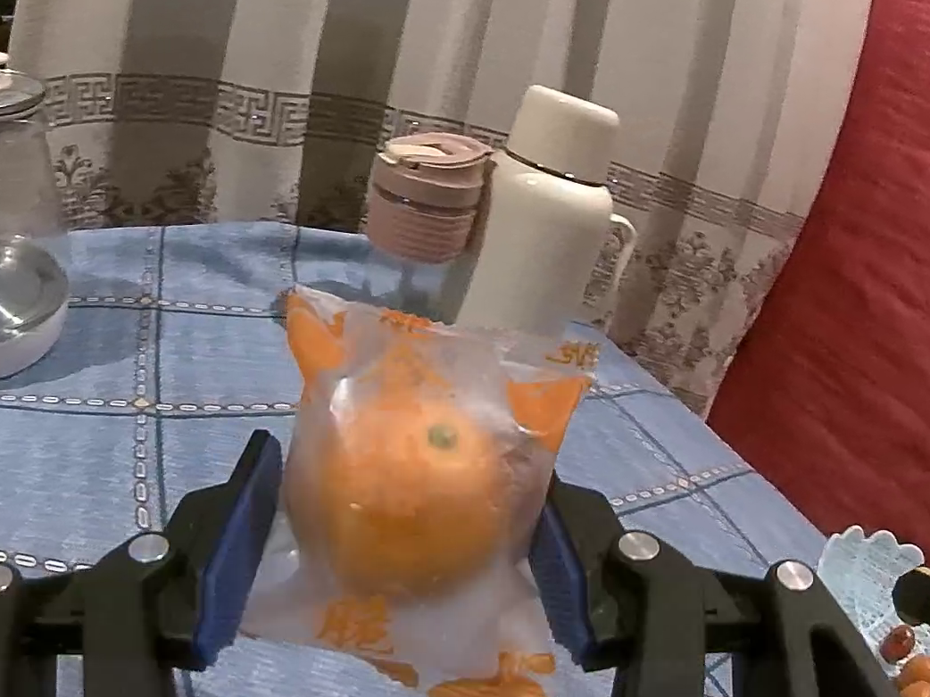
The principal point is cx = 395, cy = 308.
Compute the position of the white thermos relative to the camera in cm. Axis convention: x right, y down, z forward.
[11.9, -5.5, 41.7]
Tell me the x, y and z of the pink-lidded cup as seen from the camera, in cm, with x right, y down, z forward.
[2.7, -6.6, 40.9]
